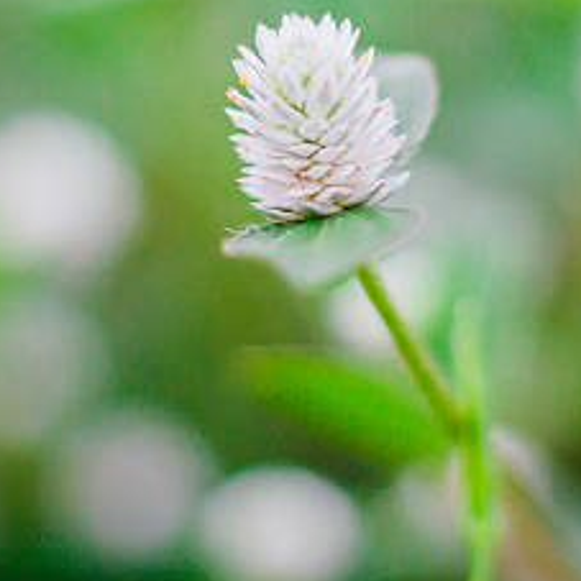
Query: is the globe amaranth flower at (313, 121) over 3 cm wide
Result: no
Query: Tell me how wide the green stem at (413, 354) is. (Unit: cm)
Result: 0.2 cm
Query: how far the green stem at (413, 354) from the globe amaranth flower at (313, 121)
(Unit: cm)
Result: 2.8 cm
